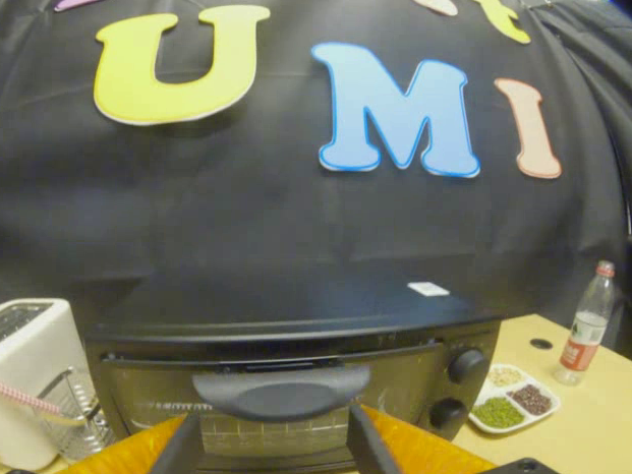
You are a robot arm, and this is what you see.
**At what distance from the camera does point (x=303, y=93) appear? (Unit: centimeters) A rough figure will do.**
Approximately 57 centimetres.

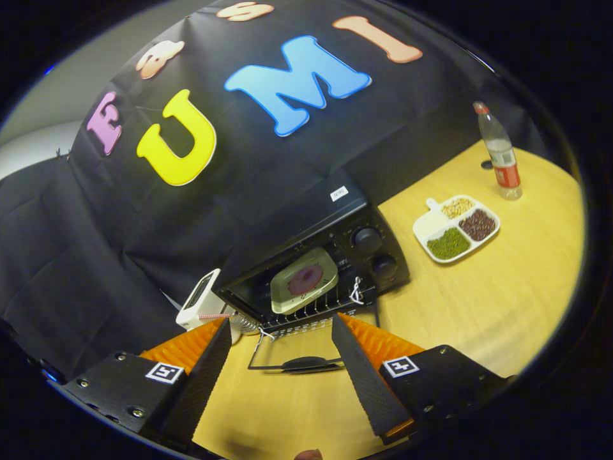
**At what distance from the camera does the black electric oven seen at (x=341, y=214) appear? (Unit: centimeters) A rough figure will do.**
Approximately 28 centimetres.

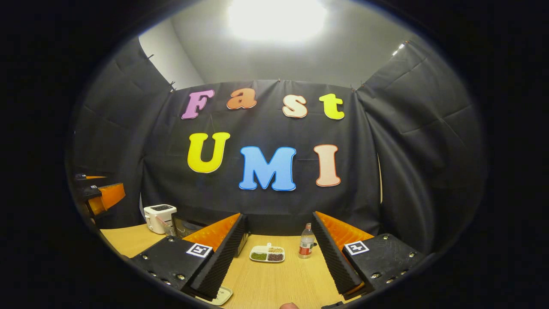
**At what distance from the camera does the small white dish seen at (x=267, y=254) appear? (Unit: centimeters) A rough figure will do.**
Approximately 48 centimetres.

